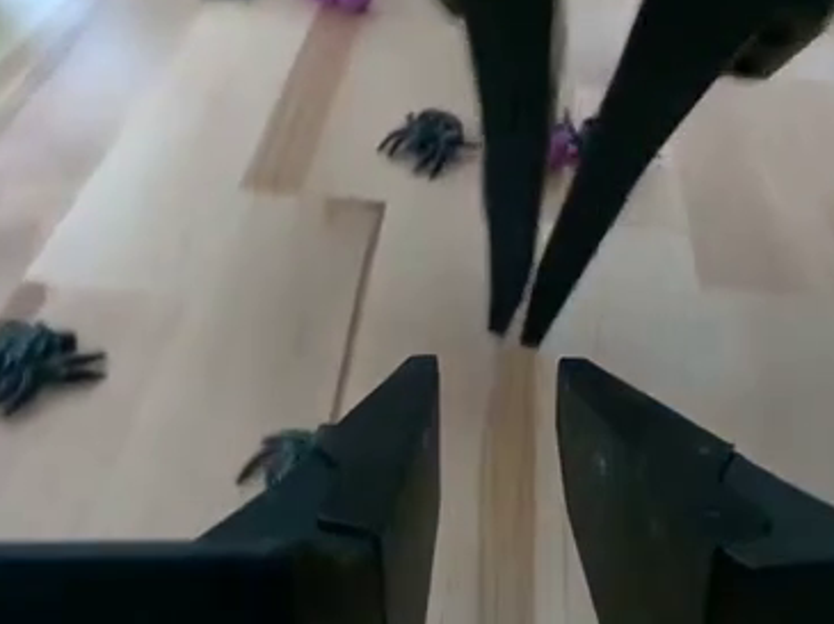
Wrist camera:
If the image were rotated 180 degrees, which side would the black spider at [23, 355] be on, right or left? right
If the gripper was sweeping leftward in the camera view to line up with the black spider and stopped now, which describes its error, stopped short or overshot? stopped short
